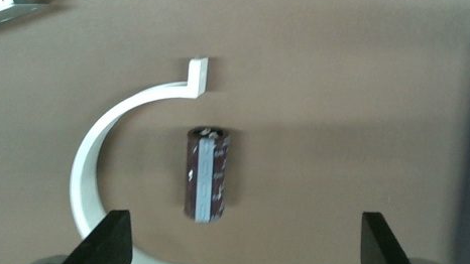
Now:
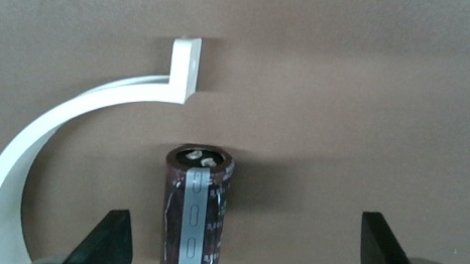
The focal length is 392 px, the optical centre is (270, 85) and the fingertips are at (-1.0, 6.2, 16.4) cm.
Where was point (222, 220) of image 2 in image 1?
[223, 172]
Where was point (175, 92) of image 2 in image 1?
[191, 91]
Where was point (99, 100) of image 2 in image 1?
[143, 99]
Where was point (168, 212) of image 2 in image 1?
[189, 167]
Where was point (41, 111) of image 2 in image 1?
[109, 107]
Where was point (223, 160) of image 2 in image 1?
[223, 134]
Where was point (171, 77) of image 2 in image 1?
[188, 82]
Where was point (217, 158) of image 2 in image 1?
[219, 132]
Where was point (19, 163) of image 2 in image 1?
[95, 142]
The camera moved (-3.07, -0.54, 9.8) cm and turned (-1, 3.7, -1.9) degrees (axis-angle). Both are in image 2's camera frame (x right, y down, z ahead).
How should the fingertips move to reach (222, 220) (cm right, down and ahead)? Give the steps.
In image 1: (223, 172)
Lens distortion: small
With the camera's turn undone = (223, 172) rotated by (1, -3.7, 1.9) degrees = (195, 164)
Disparity in y = 164 - 220 = -56 px
Pixels from centre = 164 - 85 = 79 px
Depth = (focal length * move down - pixels from centre * move ahead) / disparity = (392 * (-0.54) - 79 * 9.8) / (-56) = (-211.68 - 774.2) / (-56) = -985.88 / (-56) = 17.6 cm
Right of the camera = (x - centre x) * depth / focal length = (222 - 270) * 17.6 / 392 = -2.2 cm
Down from the camera = (y - centre y) * depth / focal length = (220 - 85) * 17.6 / 392 = 6.1 cm
Offset = (right, down, depth) - fingertips = (-2.2, 6.1, 17.6) - (-1.0, 6.2, 16.4) = (-1.2, -0.1, 1.2) cm
Is that point where the fingertips would close? maybe
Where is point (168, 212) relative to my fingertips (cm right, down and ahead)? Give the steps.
In image 1: (189, 167)
Lens distortion: small
With the camera's turn undone = (189, 167) rotated by (1, -3.7, 1.9) degrees = (160, 158)
Disparity in y = 158 - 212 = -54 px
Pixels from centre = 158 - 85 = 73 px
Depth = (focal length * move down - pixels from centre * move ahead) / disparity = (392 * (-0.54) - 73 * 9.8) / (-54) = (-211.68 - 715.4) / (-54) = -927.08 / (-54) = 17.2 cm
Right of the camera = (x - centre x) * depth / focal length = (168 - 270) * 17.2 / 392 = -4.5 cm
Down from the camera = (y - centre y) * depth / focal length = (212 - 85) * 17.2 / 392 = 5.6 cm
Offset = (right, down, depth) - fingertips = (-4.5, 5.6, 17.2) - (-1.0, 6.2, 16.4) = (-3.5, -0.6, 0.8) cm
Is that point where the fingertips would close? maybe
